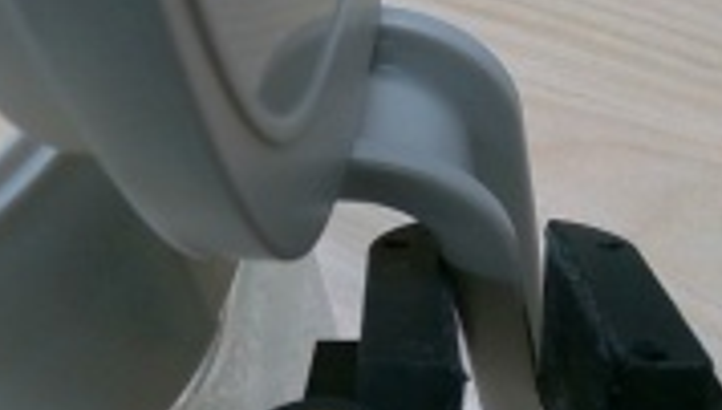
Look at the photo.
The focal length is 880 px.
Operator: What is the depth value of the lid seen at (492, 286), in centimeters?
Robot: The lid seen at (492, 286) is at a depth of 10 centimeters.
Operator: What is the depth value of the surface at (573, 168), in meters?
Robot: The surface at (573, 168) appears at a camera distance of 0.20 meters.
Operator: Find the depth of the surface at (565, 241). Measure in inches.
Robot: The depth of the surface at (565, 241) is 4 inches.
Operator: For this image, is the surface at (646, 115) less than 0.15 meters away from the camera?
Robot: No.
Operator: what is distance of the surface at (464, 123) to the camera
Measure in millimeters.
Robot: From the viewpoint of this photo, the surface at (464, 123) is 103 millimeters away.
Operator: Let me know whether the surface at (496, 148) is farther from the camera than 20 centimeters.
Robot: No.
